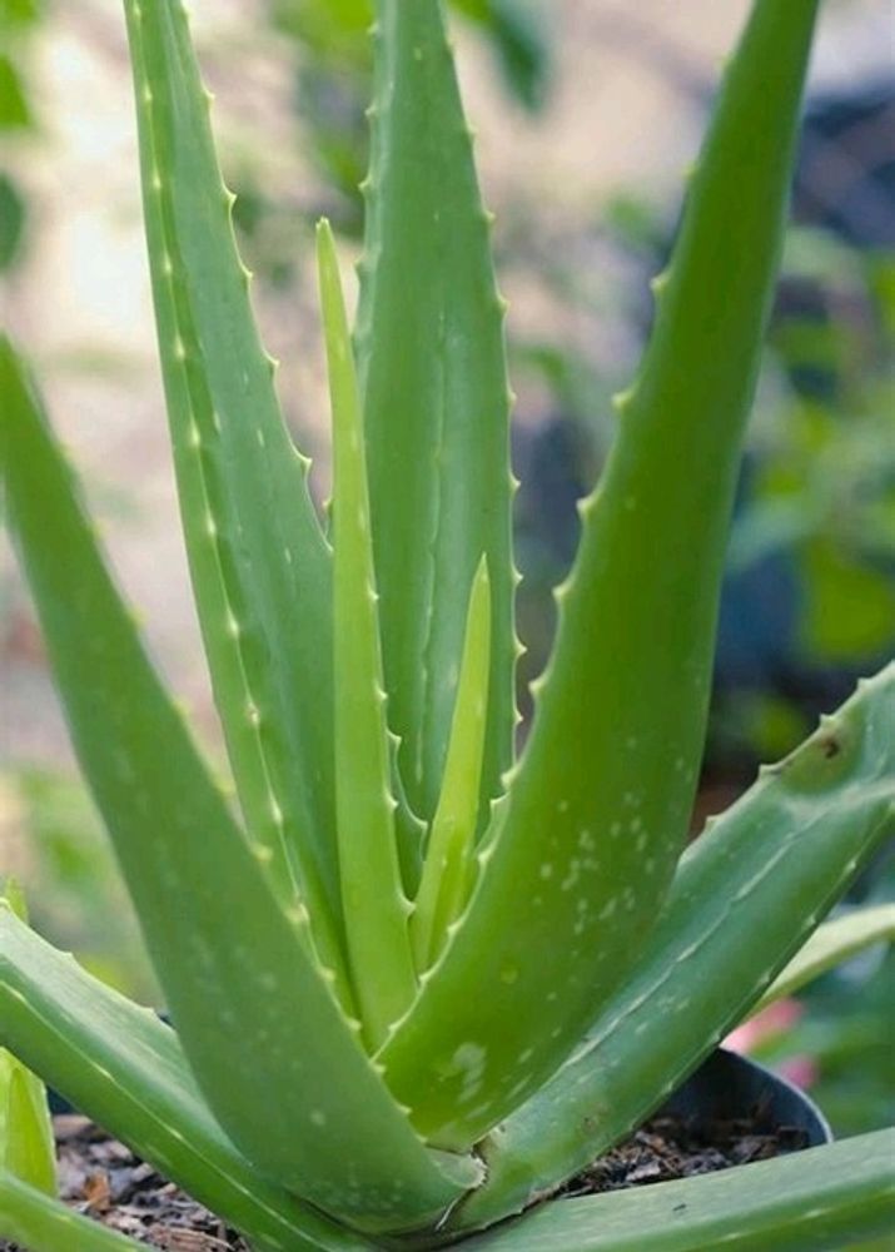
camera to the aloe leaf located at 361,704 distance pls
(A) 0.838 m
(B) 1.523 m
A
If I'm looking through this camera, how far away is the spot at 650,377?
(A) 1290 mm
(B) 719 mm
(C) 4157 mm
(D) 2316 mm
B
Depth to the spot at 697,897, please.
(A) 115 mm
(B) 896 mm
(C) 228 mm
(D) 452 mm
B
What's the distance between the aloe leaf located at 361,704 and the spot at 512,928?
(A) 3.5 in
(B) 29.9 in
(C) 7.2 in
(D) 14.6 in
A
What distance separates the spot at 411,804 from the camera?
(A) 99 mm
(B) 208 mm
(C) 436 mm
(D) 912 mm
D
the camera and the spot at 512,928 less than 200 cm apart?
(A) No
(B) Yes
B
